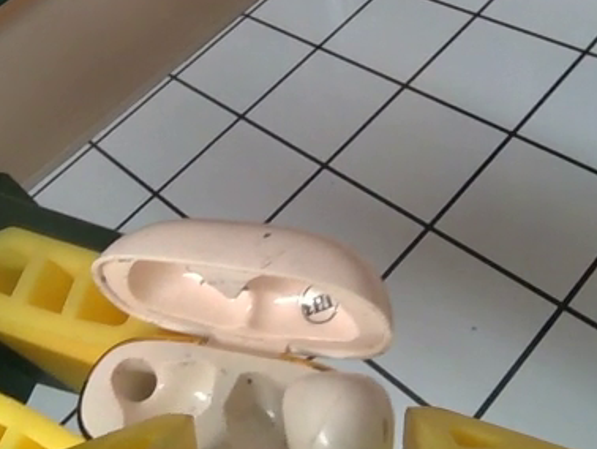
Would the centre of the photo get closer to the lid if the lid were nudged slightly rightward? yes
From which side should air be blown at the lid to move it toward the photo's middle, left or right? left
